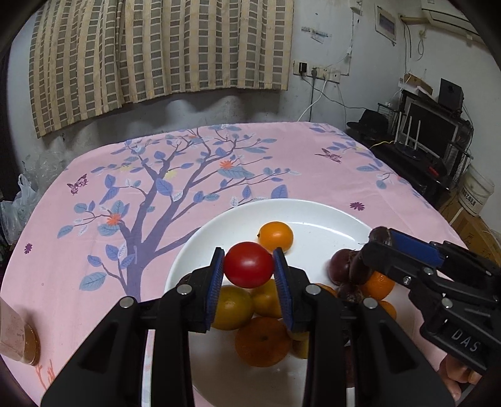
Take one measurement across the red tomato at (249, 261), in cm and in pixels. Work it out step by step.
Actual size ~ 3.0 cm
Edge pixels: (249, 241), (249, 289)
Size in pixels = 289 - 241 = 48 px
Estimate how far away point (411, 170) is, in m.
0.71
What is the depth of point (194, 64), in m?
0.66
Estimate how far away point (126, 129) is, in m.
0.81
